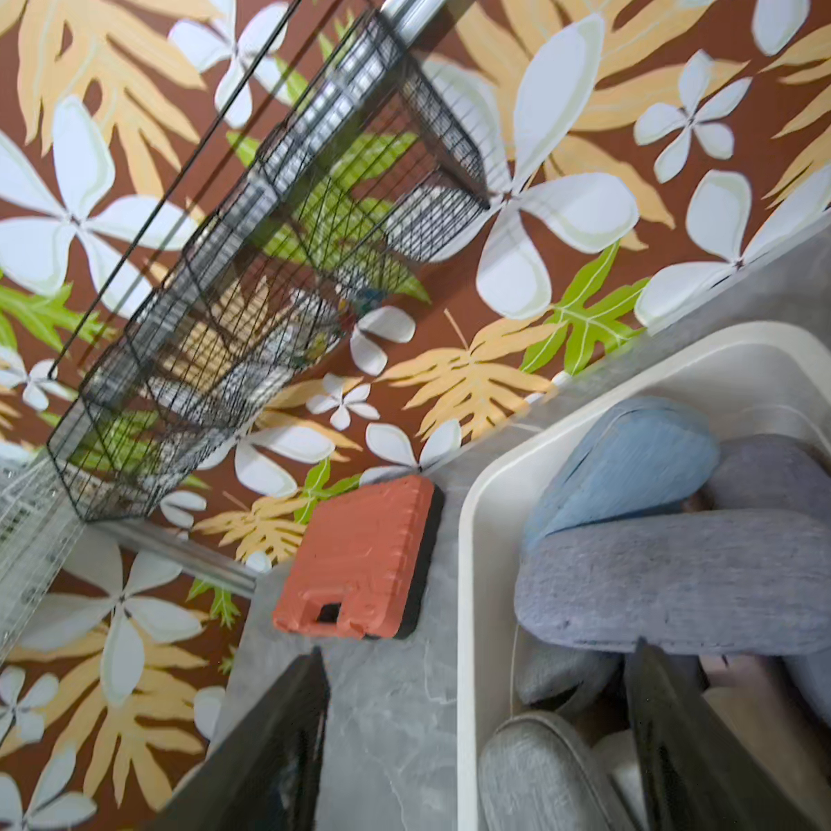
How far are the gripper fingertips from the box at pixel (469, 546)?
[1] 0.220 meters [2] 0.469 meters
[1] 0.220 meters
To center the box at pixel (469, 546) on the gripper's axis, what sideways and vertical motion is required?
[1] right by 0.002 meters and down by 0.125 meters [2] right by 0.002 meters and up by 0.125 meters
[1] right by 0.002 meters and down by 0.125 meters
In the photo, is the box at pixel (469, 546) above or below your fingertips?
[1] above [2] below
[1] above
